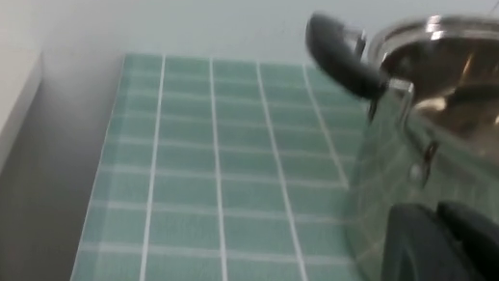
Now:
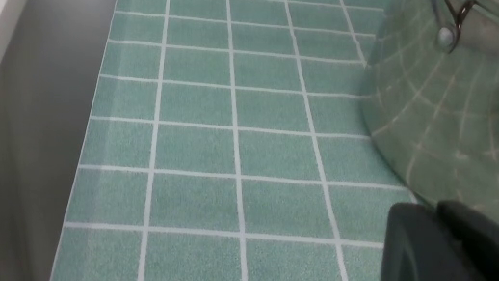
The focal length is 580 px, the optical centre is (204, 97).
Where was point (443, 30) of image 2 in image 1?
[414, 167]
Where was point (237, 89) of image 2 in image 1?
[224, 214]
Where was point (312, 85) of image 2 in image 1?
[298, 209]
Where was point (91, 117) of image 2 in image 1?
[82, 245]
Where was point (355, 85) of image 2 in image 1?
[339, 209]
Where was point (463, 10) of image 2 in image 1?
[431, 148]
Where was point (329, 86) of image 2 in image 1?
[314, 210]
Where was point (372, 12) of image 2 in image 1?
[351, 136]
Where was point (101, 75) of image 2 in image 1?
[93, 202]
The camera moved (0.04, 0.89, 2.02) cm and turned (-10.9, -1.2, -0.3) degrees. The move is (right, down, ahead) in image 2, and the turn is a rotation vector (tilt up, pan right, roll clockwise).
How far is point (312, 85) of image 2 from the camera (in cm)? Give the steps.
Match in image 1: (298, 209)
Lens distortion: small
Corrected for the turn = (298, 209) rotated by (10.9, 1.2, 0.3) degrees = (308, 98)
Disparity in y = 98 - 85 = 13 px
Pixels from centre = 98 - 97 = 1 px
Depth = (focal length · move down - pixels from centre · move ahead) / disparity = (580 · 0.89 - 1 · 2.02) / 13 = (516.2 - 2.02) / 13 = 514.18 / 13 = 39.6 cm
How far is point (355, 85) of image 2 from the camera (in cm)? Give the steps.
Match in image 1: (339, 209)
Lens distortion: small
Corrected for the turn = (339, 209) rotated by (10.9, 1.2, 0.3) degrees = (349, 98)
Disparity in y = 98 - 85 = 13 px
Pixels from centre = 98 - 97 = 1 px
Depth = (focal length · move down - pixels from centre · move ahead) / disparity = (580 · 0.89 - 1 · 2.02) / 13 = (516.2 - 2.02) / 13 = 514.18 / 13 = 39.6 cm
